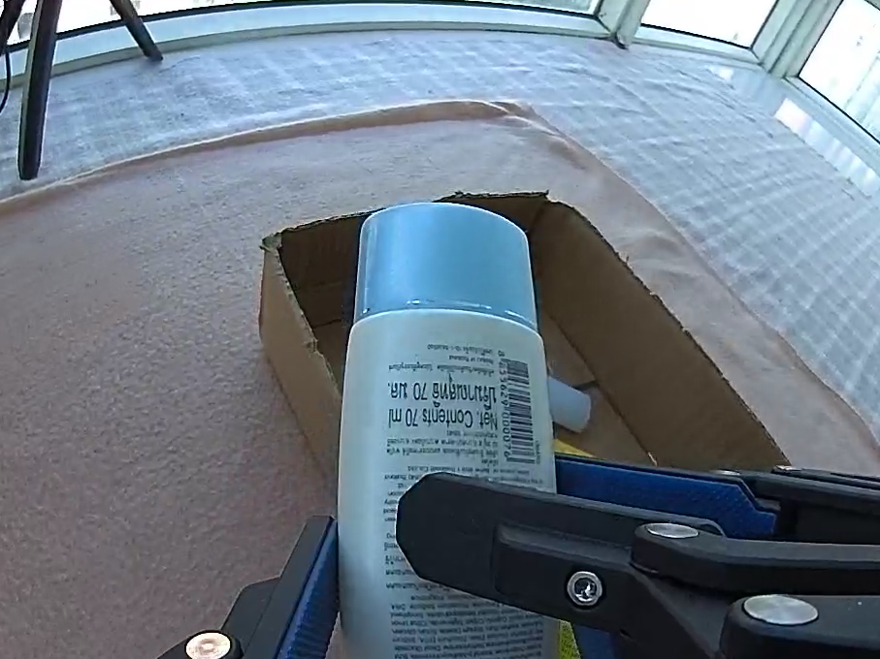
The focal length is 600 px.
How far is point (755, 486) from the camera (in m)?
0.111
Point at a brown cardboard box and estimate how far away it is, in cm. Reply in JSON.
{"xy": [663, 402], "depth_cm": 29.1}
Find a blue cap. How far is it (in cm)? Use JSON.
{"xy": [420, 254], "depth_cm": 12.2}
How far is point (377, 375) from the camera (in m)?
0.115
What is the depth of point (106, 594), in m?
0.187
